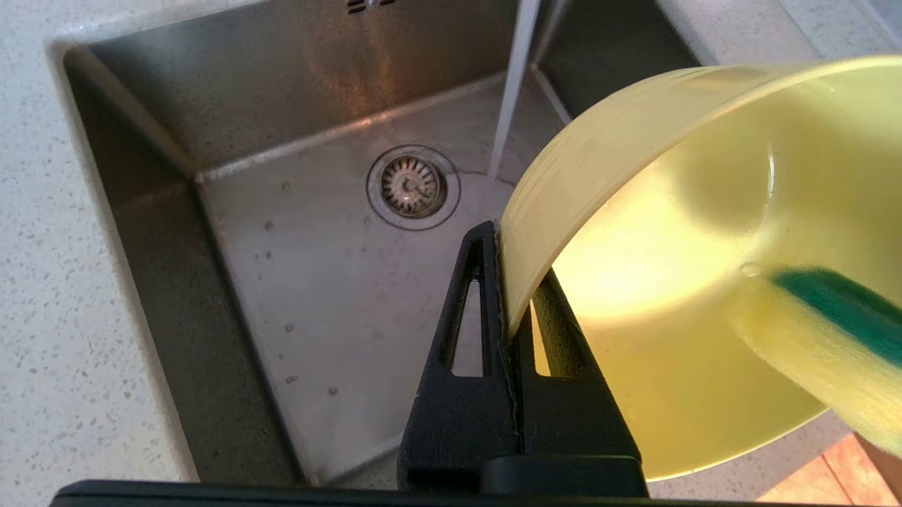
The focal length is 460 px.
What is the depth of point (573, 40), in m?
0.535
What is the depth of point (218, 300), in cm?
44.2
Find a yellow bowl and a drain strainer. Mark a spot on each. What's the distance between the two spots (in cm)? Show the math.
Yellow bowl: pixel (721, 174), depth ≈ 14.7 cm
Drain strainer: pixel (411, 180), depth ≈ 56.2 cm
Offset in the image plane ≈ 15.5 cm
Depth offset = 56.2 - 14.7 = 41.5 cm
Straight-line distance = √(offset in the image plane² + depth offset²) = √(15.5² + 41.5²) = 44.3 cm
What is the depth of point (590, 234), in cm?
15.6
